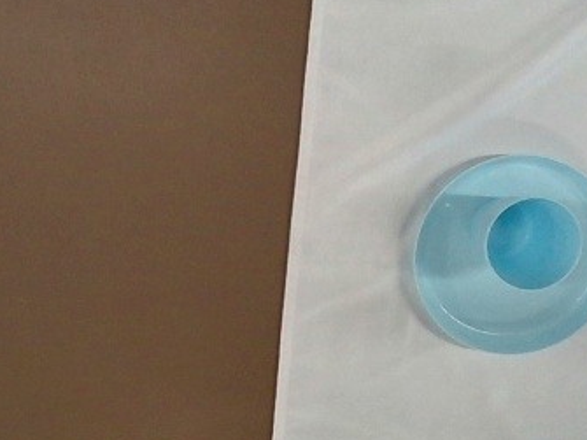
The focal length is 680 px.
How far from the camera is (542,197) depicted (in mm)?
619

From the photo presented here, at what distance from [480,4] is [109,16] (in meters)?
0.322

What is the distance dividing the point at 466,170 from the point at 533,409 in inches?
9.60

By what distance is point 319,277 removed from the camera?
2.085 ft

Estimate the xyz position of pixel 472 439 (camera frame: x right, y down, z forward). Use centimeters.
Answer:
(17.4, 21.5, 66.7)

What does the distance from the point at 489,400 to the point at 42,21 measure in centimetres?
54.3

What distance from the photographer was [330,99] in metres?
0.610

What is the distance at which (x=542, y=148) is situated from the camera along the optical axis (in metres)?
0.623

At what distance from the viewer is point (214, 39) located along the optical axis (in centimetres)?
59.9

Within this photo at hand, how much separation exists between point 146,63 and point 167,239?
15.9 cm

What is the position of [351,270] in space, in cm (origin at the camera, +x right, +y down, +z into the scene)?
(5.3, 4.8, 63.6)

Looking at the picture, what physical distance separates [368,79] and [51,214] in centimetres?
31.4

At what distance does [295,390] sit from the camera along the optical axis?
2.144 ft

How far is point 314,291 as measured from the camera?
0.638 metres

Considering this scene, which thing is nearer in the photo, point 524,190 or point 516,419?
point 524,190

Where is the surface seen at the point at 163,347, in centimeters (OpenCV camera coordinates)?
(-12.5, 12.3, 64.3)

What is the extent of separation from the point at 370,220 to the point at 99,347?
0.938 ft

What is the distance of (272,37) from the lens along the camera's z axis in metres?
0.600

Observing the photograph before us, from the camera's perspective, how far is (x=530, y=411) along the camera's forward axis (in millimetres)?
664

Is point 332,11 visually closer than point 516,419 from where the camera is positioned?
Yes

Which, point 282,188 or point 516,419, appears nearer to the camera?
point 282,188
